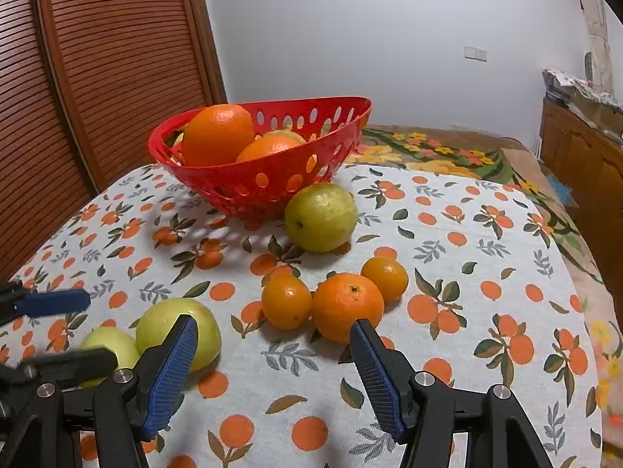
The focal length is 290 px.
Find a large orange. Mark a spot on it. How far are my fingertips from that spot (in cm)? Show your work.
Where the fingertips would meet: pixel (276, 324), depth ~ 12.9 cm
Large orange: pixel (344, 299), depth ~ 16.3 cm
Ahead = object depth - fingertip depth = 16.3 - 12.9 = 3.4 cm
Right of the fingertips ~ 4.1 cm
Down from the fingertips ~ -0.5 cm
Total distance = sqrt(ahead**2 + right**2 + down**2) = sqrt(3.4**2 + 4.1**2 + (-0.5)**2) = 5.3 cm
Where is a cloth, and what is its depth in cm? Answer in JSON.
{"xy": [282, 422], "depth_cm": 14.4}
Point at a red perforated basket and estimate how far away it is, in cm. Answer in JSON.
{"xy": [256, 189], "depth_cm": 23.4}
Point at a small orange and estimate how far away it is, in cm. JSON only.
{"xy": [385, 272], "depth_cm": 18.7}
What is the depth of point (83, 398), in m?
0.064
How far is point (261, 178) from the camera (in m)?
0.228
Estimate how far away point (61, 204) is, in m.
0.702
